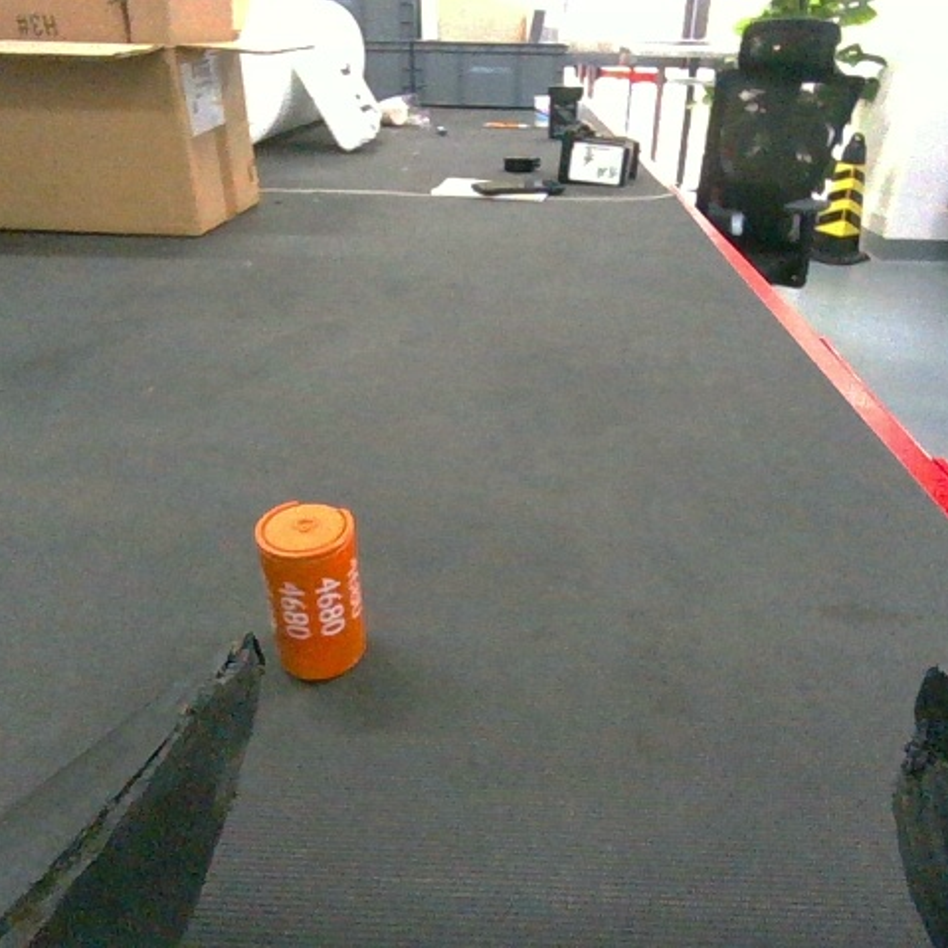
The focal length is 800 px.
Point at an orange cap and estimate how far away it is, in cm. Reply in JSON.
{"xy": [309, 588], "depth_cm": 37.3}
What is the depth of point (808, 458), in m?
0.632
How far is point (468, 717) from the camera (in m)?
0.390
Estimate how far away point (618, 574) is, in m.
0.491
